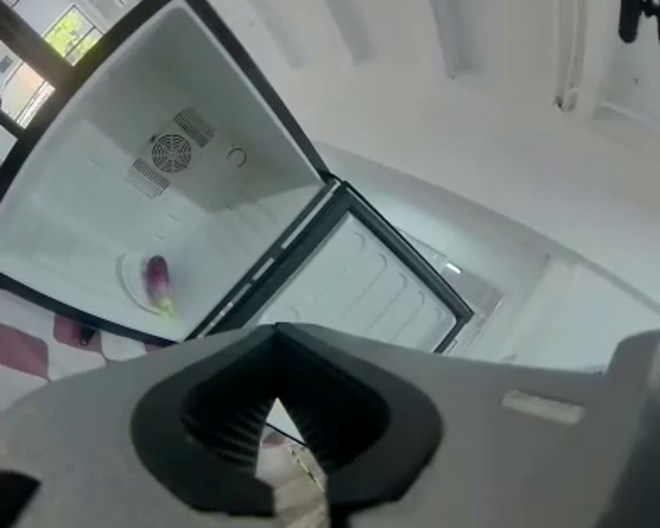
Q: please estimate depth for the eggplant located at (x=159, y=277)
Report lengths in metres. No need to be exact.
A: The depth is 0.46 metres.
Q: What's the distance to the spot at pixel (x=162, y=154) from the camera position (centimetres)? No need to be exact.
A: The spot at pixel (x=162, y=154) sits about 40 centimetres away.
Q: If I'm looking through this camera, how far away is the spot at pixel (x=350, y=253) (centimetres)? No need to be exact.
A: About 47 centimetres.
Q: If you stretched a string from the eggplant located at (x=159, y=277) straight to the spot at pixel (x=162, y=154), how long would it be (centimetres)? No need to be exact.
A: Around 26 centimetres, point to point.
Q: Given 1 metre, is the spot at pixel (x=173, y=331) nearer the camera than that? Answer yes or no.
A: yes
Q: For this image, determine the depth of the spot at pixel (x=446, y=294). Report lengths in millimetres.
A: I'd say 548 millimetres.
